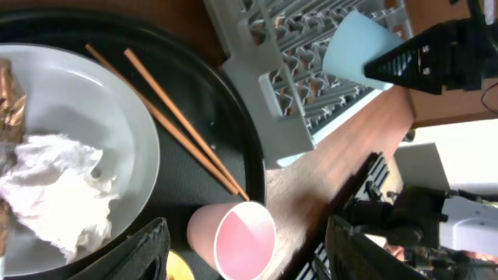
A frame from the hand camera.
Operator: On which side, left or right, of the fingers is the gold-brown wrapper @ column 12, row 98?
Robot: left
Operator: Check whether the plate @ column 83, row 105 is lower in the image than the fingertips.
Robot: no
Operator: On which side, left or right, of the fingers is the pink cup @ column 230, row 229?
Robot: left
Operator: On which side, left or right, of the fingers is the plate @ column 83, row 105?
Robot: left
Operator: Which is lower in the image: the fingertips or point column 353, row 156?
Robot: the fingertips
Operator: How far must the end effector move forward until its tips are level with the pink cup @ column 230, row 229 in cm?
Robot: 16 centimeters
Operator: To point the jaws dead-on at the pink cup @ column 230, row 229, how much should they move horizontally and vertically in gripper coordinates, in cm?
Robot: 2 centimeters left, then 16 centimeters down
